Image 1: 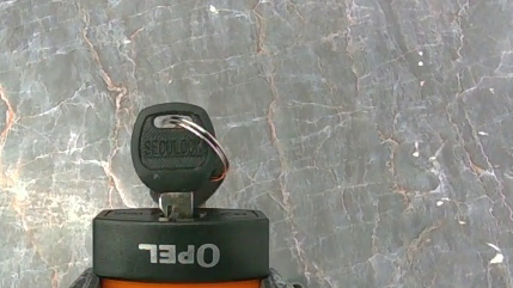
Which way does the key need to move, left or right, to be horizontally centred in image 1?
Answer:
right
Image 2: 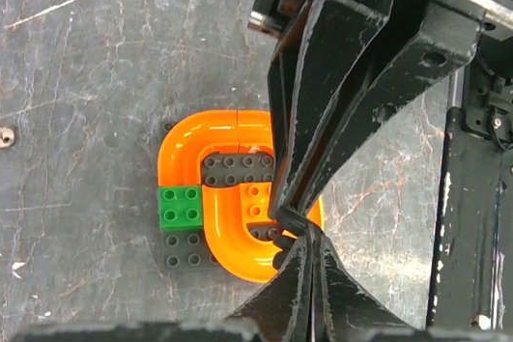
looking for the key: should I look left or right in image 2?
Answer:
left
